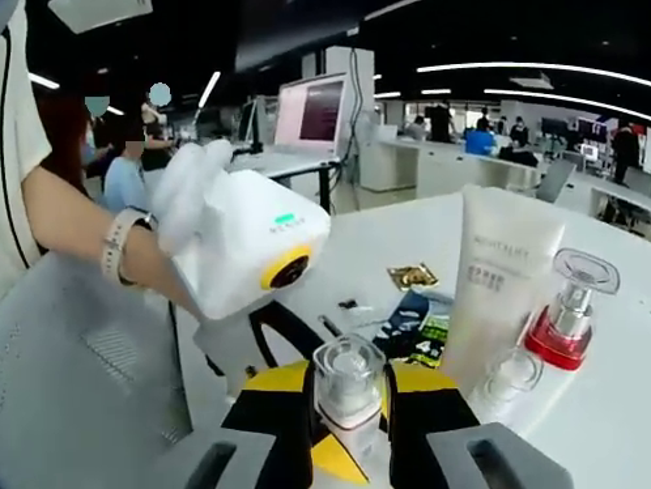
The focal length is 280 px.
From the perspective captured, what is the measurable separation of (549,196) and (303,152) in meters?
1.789

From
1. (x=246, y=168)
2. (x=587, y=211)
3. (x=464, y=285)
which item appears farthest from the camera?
(x=587, y=211)

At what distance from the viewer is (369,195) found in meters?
3.604

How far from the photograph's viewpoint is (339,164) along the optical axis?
0.707 m

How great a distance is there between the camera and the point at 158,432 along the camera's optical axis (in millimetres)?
174

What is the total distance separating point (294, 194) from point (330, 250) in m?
0.389

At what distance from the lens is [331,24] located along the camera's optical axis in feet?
1.605

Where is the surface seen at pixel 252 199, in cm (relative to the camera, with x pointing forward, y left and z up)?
(11.5, 3.1, 1.9)

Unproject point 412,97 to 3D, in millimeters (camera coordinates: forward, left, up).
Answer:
(4533, -1594, 2801)

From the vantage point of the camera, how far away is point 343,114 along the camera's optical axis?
0.656 metres

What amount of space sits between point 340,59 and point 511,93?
3.074m

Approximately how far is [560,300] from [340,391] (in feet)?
0.371

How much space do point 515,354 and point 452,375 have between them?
2.57 inches

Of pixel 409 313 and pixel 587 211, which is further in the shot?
pixel 587 211

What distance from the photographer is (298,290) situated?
0.392 meters

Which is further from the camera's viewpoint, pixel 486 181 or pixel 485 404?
pixel 486 181

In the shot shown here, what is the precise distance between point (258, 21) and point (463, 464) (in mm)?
1066

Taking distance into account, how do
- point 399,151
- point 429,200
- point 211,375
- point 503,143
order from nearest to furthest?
1. point 211,375
2. point 429,200
3. point 503,143
4. point 399,151

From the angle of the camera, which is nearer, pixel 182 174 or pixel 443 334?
pixel 182 174

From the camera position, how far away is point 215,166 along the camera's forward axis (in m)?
0.115

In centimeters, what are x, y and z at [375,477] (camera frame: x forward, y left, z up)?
(14.6, -3.2, -17.1)

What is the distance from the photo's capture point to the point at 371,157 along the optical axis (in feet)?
11.923

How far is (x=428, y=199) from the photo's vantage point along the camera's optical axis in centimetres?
82.1
